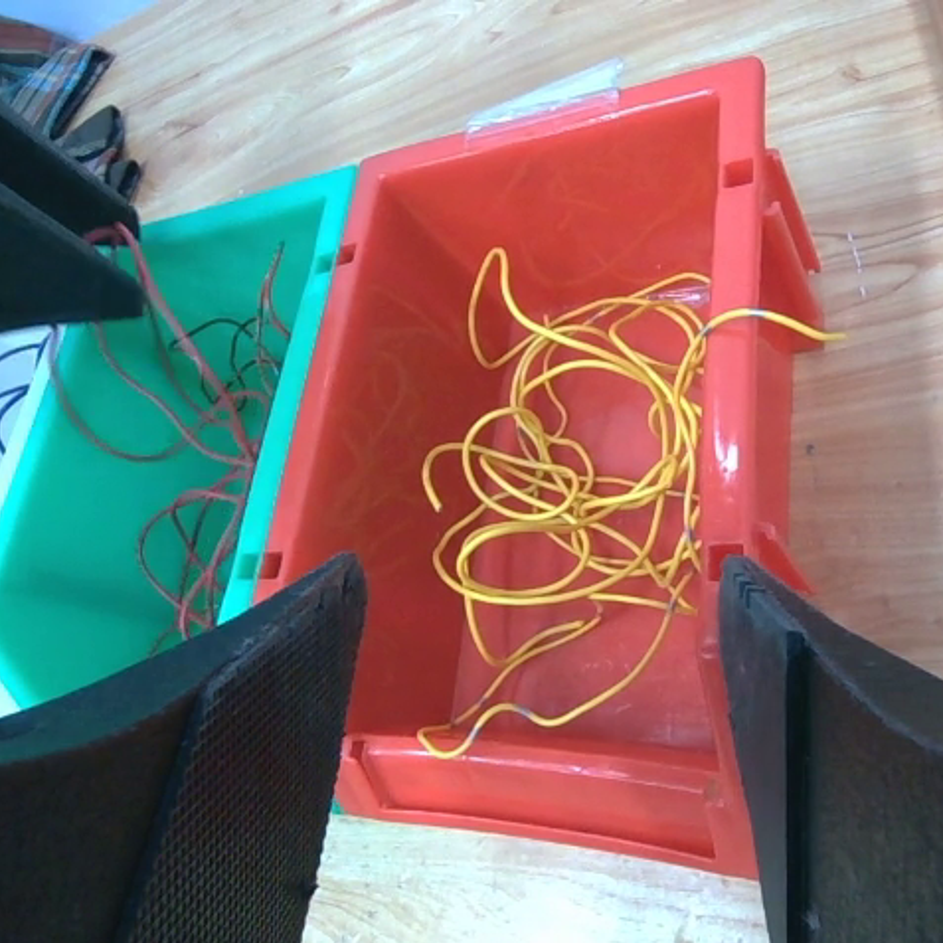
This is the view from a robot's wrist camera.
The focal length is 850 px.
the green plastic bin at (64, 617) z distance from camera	27.7 centimeters
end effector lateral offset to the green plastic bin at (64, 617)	16.3 centimeters to the left
